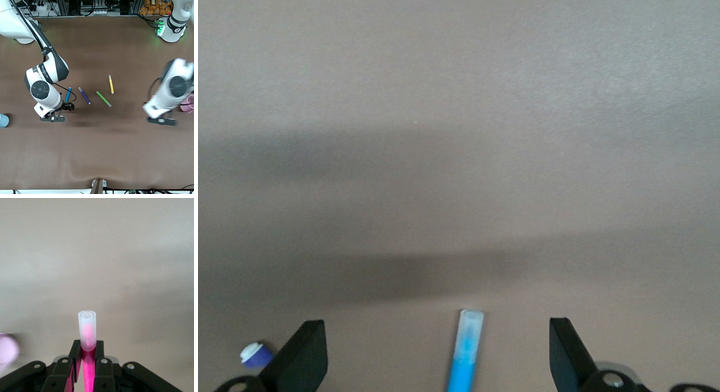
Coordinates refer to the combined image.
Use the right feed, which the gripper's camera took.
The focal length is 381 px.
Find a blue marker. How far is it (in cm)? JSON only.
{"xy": [462, 367], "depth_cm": 26.1}
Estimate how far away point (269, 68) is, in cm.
23.3
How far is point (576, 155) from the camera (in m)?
0.24
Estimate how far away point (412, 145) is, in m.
0.24
